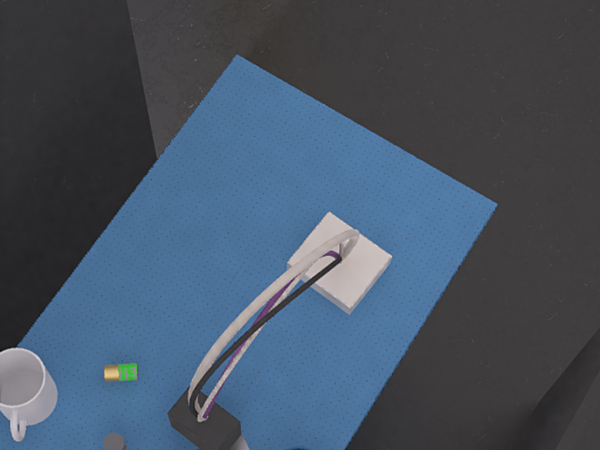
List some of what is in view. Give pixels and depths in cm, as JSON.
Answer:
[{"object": "mug", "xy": [22, 388], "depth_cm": 193.9}]

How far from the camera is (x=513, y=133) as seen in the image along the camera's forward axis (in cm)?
303.0

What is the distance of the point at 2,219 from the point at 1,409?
1.777ft

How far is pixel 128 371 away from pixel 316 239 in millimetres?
361

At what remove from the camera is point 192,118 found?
212.4 cm

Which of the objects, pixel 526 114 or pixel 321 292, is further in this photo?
pixel 526 114

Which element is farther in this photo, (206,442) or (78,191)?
(78,191)

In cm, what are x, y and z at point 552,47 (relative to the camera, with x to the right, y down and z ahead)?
(62.6, -44.1, 312.2)

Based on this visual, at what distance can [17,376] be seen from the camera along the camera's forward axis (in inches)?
76.61

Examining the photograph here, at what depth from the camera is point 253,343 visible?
197.9 centimetres

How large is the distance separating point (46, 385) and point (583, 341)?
141.7 cm

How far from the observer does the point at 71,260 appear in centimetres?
275.1

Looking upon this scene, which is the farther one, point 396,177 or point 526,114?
point 526,114

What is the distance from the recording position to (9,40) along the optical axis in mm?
1961

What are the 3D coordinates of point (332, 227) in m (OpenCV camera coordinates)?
(0.052, 0.004, 2.017)

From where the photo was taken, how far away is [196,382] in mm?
1714

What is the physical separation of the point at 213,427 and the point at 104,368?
0.21 m

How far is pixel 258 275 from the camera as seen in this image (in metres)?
2.02
